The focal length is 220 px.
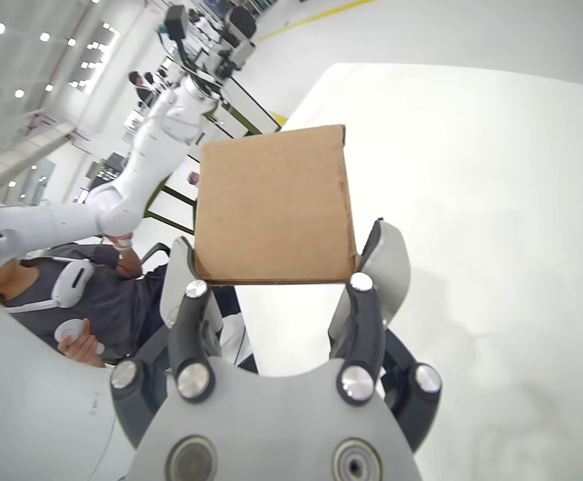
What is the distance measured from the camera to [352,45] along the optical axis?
172.9cm

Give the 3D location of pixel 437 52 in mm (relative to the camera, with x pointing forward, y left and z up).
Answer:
(1097, -860, 986)

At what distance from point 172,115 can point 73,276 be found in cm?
62.5

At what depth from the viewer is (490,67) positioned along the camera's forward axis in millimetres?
862

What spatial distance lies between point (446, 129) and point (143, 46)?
283.15 inches

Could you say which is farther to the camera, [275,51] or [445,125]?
[275,51]

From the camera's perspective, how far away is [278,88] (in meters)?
2.45

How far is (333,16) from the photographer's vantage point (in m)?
2.22

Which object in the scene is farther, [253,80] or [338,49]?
[253,80]

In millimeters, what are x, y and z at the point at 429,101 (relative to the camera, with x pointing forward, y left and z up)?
(335, -239, 210)

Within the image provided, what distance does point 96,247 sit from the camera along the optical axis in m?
0.81

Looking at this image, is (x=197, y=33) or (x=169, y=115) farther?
(x=197, y=33)

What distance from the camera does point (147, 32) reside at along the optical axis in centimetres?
479.6

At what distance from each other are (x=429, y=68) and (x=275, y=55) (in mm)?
3485

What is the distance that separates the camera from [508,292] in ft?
0.64

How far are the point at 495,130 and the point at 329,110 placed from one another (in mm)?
358

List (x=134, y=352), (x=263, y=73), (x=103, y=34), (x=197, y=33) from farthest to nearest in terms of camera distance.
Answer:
(x=103, y=34), (x=197, y=33), (x=263, y=73), (x=134, y=352)

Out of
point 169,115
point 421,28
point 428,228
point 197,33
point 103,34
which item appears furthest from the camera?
point 103,34

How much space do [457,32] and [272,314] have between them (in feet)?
5.61

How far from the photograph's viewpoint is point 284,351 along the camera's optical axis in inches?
14.21

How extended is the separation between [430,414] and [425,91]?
45.1cm

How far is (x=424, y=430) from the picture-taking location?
0.189 ft

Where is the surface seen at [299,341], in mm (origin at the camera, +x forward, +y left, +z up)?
(349, -25, -182)
